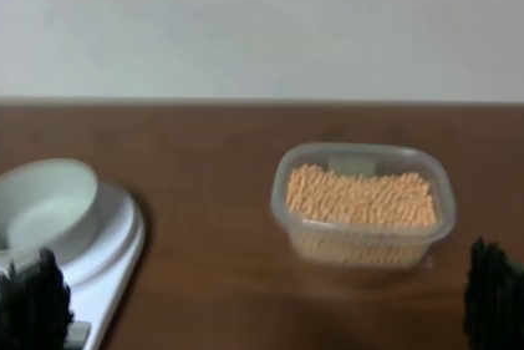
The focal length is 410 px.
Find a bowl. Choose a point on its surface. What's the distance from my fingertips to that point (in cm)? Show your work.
Where the fingertips would meet: pixel (258, 294), depth ≈ 9.5 cm
Bowl: pixel (330, 241), depth ≈ 35.6 cm
Ahead = object depth − fingertip depth = 35.6 − 9.5 = 26.1 cm
Right of the fingertips ≈ 6.3 cm
Down from the fingertips ≈ 4.9 cm
Total distance = √(ahead² + right² + down²) = √(26.1² + 6.3² + 4.9²) = 27.3 cm
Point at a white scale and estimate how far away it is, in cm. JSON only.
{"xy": [97, 273], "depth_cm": 36.3}
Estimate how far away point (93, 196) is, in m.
0.370
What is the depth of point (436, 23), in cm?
54.8
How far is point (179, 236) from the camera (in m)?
0.432
